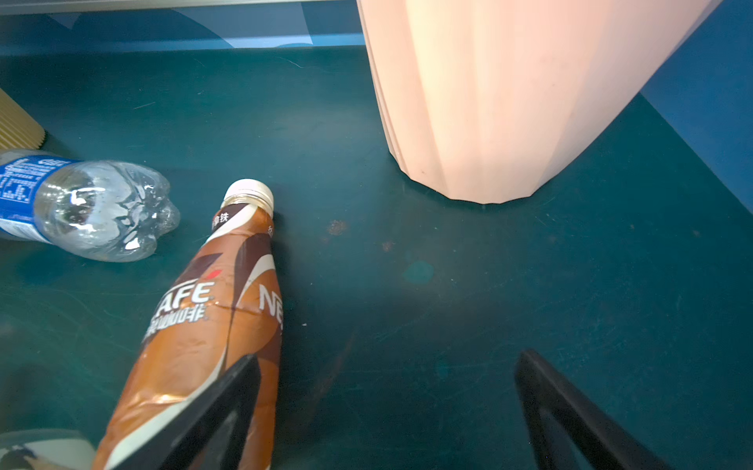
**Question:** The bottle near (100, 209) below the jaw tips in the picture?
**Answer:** no

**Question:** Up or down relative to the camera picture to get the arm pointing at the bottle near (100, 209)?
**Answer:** up

